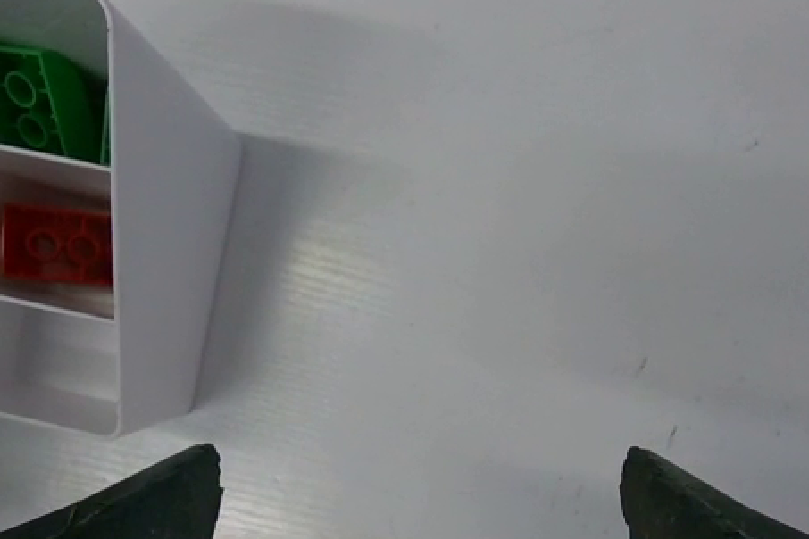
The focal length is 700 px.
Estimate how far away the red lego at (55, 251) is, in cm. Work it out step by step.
Actual span ≈ 3.2 cm
Endpoints: (53, 282), (59, 209)
Apparent span = √((59 - 53)² + (282 - 209)²) = 73 px
Depth = focal length × actual span / apparent span = 700 × 3.2 / 73 = 30.7 cm
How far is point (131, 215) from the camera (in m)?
0.24
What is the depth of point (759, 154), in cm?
32.8
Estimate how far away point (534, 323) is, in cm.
33.6
